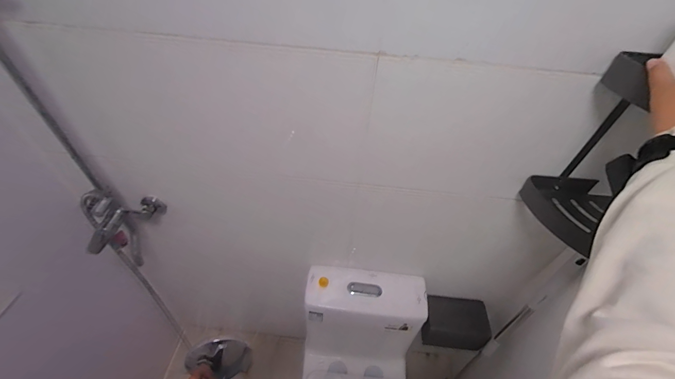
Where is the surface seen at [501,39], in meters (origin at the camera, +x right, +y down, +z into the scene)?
(0.259, -0.236, 0.474)

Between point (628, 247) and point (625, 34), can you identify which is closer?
point (628, 247)

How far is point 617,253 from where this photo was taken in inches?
11.09

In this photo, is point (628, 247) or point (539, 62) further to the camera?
point (539, 62)

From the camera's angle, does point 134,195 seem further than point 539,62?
Yes

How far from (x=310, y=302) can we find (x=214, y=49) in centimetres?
76.6

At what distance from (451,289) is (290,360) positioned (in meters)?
0.88

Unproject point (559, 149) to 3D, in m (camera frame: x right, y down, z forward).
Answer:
(0.444, -0.080, 0.600)

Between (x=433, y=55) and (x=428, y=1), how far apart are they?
8.0 cm

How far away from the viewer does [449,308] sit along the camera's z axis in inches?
41.01

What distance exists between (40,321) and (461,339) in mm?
1222

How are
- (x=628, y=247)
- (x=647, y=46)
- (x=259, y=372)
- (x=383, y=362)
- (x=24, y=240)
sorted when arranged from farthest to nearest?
(x=259, y=372), (x=383, y=362), (x=24, y=240), (x=647, y=46), (x=628, y=247)

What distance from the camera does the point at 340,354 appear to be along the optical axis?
114.7cm

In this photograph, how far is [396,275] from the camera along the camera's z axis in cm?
99.5

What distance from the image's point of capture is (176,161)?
88.4 cm

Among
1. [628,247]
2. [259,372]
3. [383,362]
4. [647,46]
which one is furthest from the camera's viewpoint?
[259,372]

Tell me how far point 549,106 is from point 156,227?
1.01 metres

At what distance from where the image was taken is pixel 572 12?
0.44 metres

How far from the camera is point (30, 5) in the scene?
51.2 centimetres

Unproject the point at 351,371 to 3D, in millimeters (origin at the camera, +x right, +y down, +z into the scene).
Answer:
(53, 676, 1117)

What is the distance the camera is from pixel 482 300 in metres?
1.05

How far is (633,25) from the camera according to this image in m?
0.43

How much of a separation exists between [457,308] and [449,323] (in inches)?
2.33
